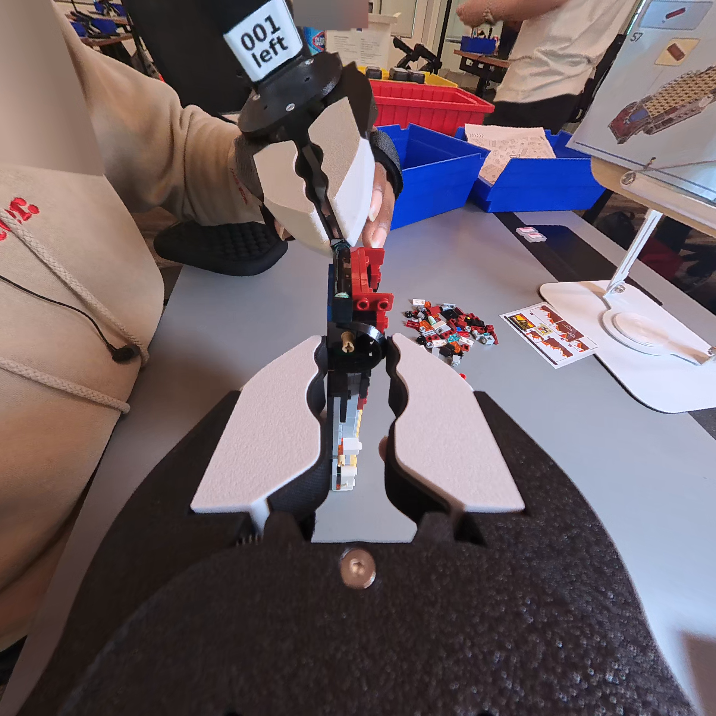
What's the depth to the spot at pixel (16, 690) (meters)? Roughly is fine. 0.16 m
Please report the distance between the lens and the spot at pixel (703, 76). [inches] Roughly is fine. 11 in
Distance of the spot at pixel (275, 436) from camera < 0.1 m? yes
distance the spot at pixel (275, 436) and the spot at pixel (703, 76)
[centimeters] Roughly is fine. 47 cm
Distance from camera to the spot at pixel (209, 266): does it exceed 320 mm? yes
